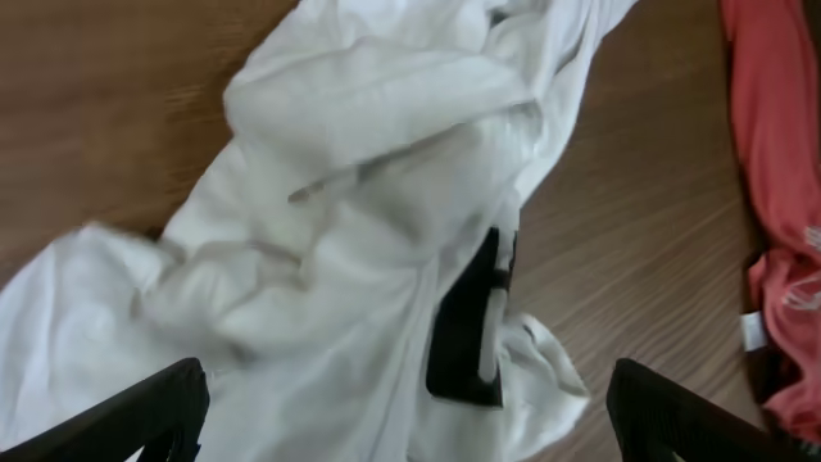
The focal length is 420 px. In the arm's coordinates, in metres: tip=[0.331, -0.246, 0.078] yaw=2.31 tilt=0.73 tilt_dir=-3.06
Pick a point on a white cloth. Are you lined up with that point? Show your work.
White cloth: pixel (403, 100)
Where the gripper would land if it went straight down: (333, 344)
Gap right in the picture ≈ 0.014 m
Gap up in the picture ≈ 0.081 m
Picture right, in the arm's axes = (cos(yaw), sin(yaw)) = (cos(2.31), sin(2.31)) = (-0.674, 0.739)
Picture up, in the arm's axes = (-sin(yaw), cos(yaw)) = (-0.739, -0.674)
Move = gap right × picture right + gap up × picture up = 0.014 × (-0.674, 0.739) + 0.081 × (-0.739, -0.674) = (-0.069, -0.044) m
Goal = tip + move = (0.331, -0.246) + (-0.069, -0.044) = (0.262, -0.290) m
Distance to move = √((-0.069)² + (-0.044)²) = 0.082 m
Lined up (within 0.02 m)? 0.082 ≥ 0.02, so no
